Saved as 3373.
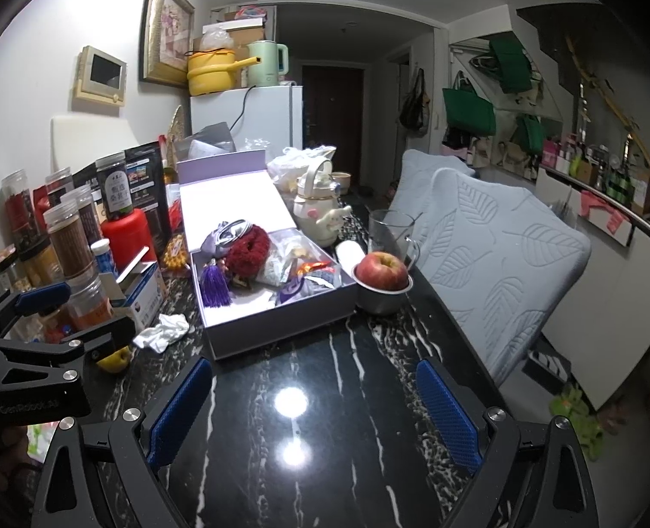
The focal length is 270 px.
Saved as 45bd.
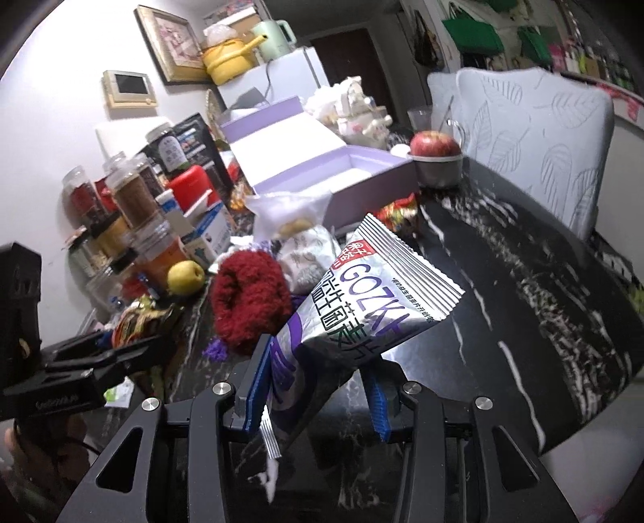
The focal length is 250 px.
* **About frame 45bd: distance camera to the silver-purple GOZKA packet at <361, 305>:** 80 millimeters
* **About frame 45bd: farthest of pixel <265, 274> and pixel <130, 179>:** pixel <130, 179>
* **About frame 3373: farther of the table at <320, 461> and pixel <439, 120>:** pixel <439, 120>
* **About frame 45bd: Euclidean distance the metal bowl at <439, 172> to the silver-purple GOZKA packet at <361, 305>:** 312 millimeters
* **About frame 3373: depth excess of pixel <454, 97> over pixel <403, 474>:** 1300 millimeters
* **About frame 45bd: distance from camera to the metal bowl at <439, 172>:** 300 millimeters
